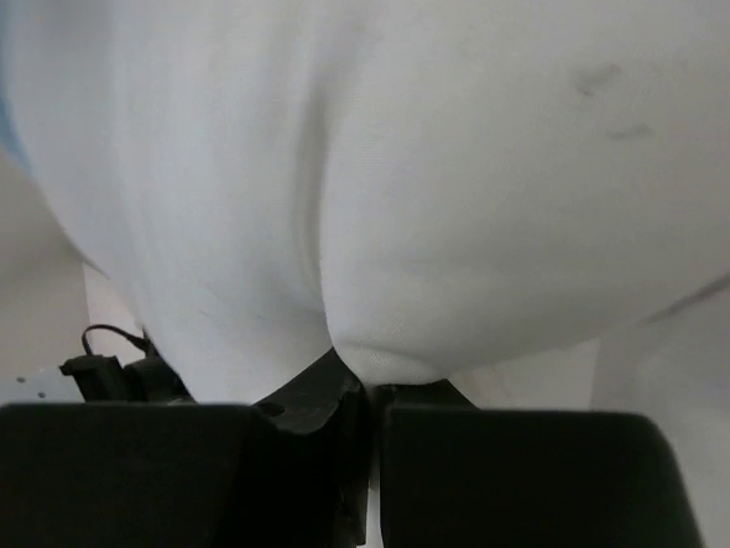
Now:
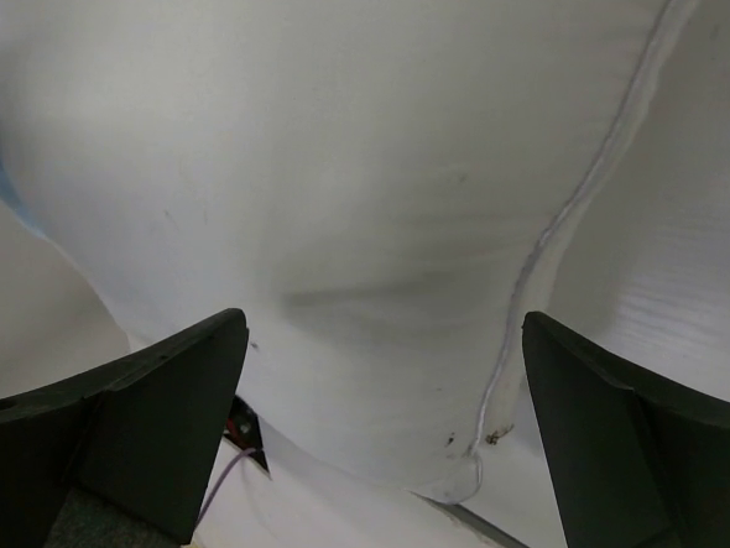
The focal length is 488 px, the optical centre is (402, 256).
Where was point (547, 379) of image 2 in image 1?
on the gripper
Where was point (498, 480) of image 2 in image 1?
hidden
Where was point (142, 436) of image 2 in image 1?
on the gripper
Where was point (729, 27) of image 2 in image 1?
out of view
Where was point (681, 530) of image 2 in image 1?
on the gripper
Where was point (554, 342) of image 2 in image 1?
on the gripper
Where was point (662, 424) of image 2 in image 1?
on the gripper
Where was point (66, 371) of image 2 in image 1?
[14, 328]
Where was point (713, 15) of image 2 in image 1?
out of view
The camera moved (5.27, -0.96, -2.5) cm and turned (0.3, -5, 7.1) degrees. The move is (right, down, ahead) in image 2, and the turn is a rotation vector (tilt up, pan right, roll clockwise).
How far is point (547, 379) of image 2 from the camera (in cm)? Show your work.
Match in image 1: it moves with the camera, so can't triangulate
Estimated depth: about 12.2 cm
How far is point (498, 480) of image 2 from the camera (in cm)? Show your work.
Match in image 1: hidden, so can't triangulate
Estimated depth: about 34.4 cm
